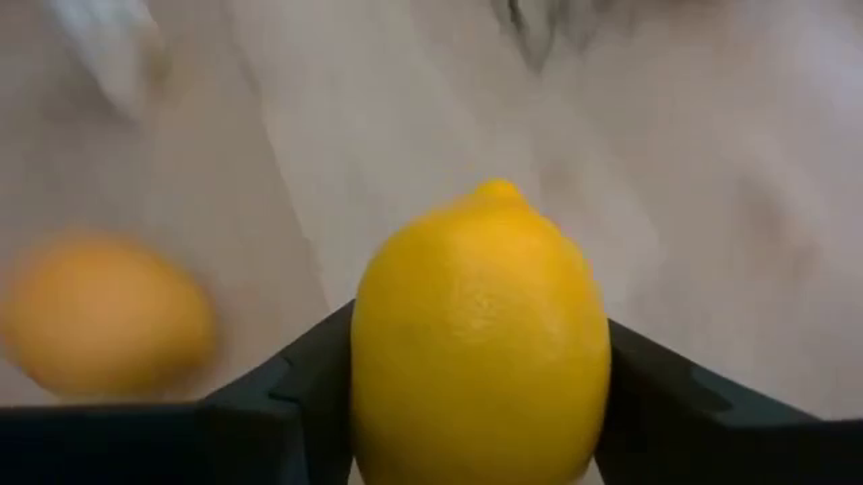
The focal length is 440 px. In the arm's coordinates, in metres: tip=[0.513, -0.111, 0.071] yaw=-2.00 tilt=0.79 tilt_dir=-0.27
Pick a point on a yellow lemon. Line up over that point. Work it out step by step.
Yellow lemon: at (479, 338)
Where the gripper would land: (476, 318)
Error right in the image ≈ 0.003 m
Error up in the image ≈ -0.013 m
Image right, in the arm's axes = (cos(yaw), sin(yaw)) = (cos(-2.00), sin(-2.00)) = (-0.416, -0.909)
Image up, in the arm's axes = (-sin(yaw), cos(yaw)) = (0.909, -0.416)
Move = error right · image right + error up · image up = 0.003 · (-0.416, -0.909) + (-0.013) · (0.909, -0.416) = (-0.013, 0.003) m
Goal = tip + move = (0.513, -0.111) + (-0.013, 0.003) = (0.500, -0.108) m
Distance to move = √((-0.013)² + 0.003²) = 0.013 m
Already lined up (within 0.02 m)? 0.013 < 0.02, so yes
